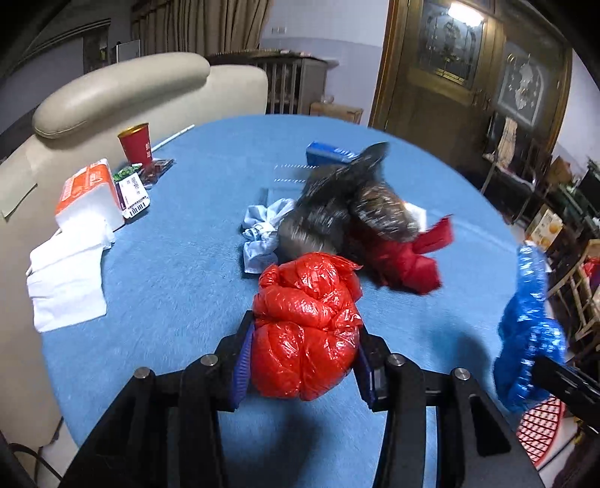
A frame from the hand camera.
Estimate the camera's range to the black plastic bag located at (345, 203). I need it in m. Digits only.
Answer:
0.173
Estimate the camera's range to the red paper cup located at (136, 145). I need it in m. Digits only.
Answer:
0.313
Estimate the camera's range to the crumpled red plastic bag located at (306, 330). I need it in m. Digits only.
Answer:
0.093
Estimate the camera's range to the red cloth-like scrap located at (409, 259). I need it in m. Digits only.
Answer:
0.190
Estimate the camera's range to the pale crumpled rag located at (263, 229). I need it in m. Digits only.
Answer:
0.207
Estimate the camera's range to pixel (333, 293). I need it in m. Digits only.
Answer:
0.110
